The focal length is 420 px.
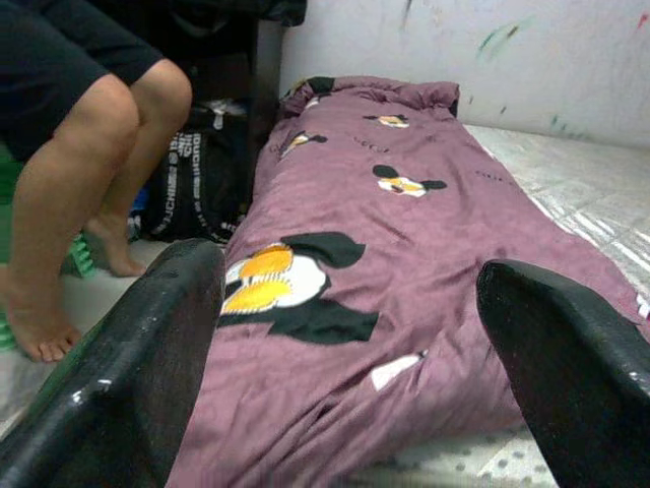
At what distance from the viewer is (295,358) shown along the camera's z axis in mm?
326

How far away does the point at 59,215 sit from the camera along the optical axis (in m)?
0.681

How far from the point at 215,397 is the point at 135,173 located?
0.796 m

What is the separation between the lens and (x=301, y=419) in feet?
0.813

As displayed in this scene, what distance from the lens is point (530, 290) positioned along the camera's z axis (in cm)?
8.0

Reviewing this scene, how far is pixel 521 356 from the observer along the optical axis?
84mm

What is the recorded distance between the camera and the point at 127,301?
2.68 inches

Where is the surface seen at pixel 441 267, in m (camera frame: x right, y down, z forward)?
(0.137, 0.032, 0.496)

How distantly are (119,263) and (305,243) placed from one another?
0.756 m

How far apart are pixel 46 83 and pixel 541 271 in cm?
74.2

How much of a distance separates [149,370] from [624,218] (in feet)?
3.203

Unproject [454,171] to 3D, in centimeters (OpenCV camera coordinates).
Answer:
(26.2, -14.3, 84.8)

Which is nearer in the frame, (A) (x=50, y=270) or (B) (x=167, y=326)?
(B) (x=167, y=326)

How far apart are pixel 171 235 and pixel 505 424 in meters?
1.128

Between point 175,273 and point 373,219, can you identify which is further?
point 373,219

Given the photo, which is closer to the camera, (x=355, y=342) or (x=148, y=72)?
(x=355, y=342)

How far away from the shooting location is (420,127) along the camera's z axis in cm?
116.8

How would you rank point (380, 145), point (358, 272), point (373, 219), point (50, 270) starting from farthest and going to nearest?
point (380, 145) > point (50, 270) > point (373, 219) > point (358, 272)

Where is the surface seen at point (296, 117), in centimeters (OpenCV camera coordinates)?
(-10.4, -41.7, 139.5)

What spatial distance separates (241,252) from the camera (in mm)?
532

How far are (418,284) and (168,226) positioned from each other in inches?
37.72

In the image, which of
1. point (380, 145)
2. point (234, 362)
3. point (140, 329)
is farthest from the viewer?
point (380, 145)

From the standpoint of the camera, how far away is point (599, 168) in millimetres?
1153
